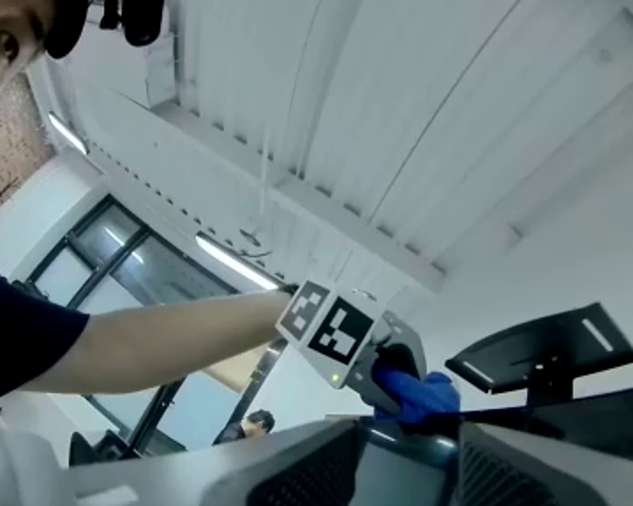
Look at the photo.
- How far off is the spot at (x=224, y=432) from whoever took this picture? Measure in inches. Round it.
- 71 inches
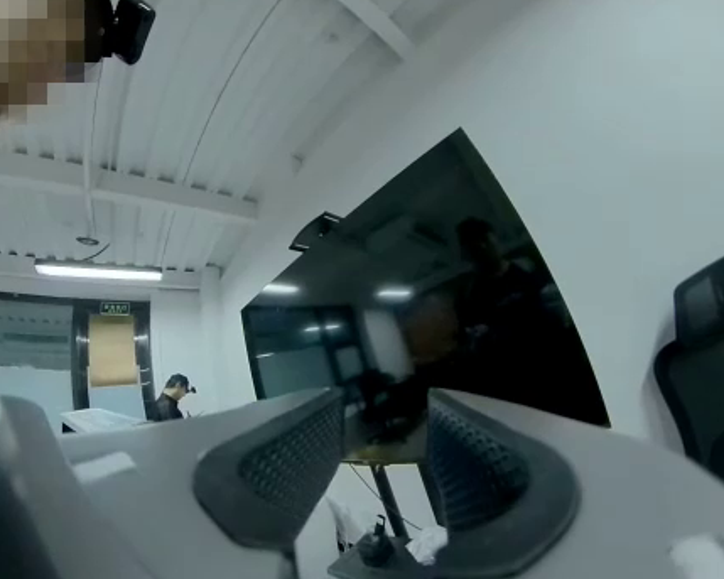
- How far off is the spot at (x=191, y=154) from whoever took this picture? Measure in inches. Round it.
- 61 inches
